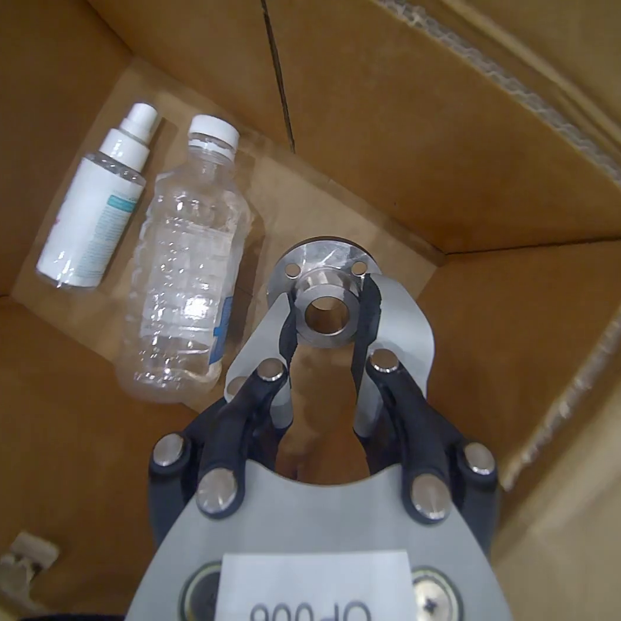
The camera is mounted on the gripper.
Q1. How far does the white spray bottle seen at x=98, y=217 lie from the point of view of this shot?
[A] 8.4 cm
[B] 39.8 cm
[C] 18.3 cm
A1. C

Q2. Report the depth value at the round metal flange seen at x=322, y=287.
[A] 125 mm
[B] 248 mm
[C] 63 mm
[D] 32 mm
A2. A

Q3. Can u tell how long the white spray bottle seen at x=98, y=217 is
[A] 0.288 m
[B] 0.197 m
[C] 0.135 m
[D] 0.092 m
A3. C

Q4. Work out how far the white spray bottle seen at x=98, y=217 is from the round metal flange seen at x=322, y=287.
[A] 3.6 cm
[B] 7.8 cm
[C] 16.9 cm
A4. C

